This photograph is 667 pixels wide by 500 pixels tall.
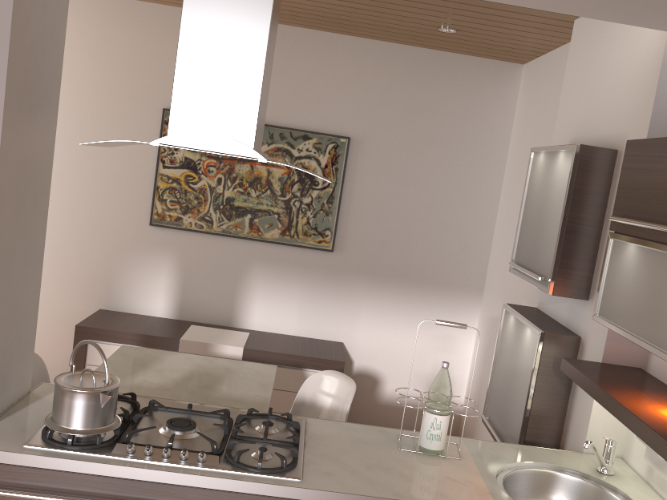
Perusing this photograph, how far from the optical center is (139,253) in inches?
195

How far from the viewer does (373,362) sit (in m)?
5.08

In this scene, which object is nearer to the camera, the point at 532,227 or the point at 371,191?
the point at 532,227

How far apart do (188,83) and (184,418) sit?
41.9 inches

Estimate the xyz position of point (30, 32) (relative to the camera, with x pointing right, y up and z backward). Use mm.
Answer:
(-862, 621, -2060)

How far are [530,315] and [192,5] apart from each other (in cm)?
197

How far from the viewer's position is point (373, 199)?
4.94m

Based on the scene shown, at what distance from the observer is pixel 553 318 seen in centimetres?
315

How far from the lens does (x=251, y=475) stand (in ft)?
6.74

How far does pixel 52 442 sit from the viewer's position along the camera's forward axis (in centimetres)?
206

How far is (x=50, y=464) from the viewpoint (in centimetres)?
200

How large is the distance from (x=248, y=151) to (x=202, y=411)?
96 cm

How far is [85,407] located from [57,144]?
127 inches

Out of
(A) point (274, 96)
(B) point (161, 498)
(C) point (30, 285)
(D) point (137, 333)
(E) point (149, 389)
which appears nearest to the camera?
(B) point (161, 498)

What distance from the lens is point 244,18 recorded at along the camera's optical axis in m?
2.01

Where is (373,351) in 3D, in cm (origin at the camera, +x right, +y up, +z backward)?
(28, -73, -507)

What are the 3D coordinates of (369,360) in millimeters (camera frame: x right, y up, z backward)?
(256, -790, -5081)

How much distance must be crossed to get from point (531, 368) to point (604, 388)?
0.65m

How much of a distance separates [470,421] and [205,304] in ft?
6.62

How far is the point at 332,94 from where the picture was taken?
4.85m

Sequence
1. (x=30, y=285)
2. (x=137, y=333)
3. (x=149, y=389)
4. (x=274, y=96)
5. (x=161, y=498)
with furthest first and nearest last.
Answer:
1. (x=274, y=96)
2. (x=137, y=333)
3. (x=149, y=389)
4. (x=30, y=285)
5. (x=161, y=498)

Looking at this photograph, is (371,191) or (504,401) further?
(371,191)

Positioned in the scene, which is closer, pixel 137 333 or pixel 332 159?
pixel 137 333
